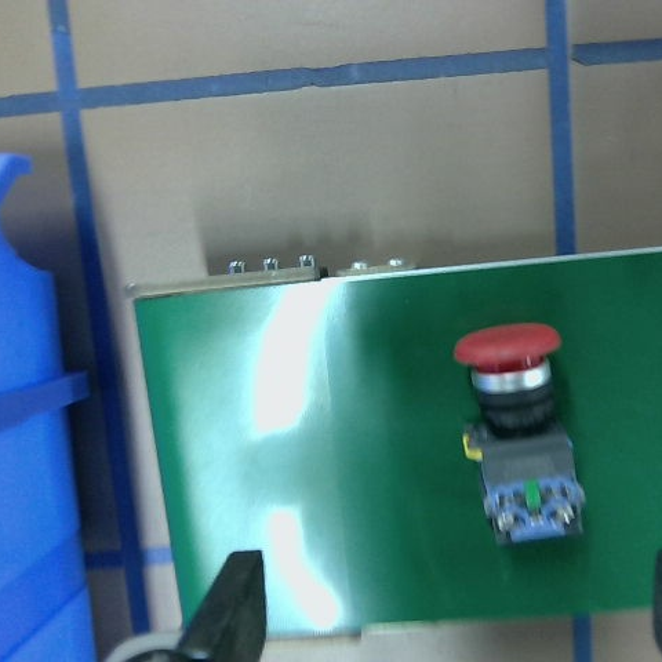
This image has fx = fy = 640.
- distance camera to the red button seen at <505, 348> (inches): 9.6
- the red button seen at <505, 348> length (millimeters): 41
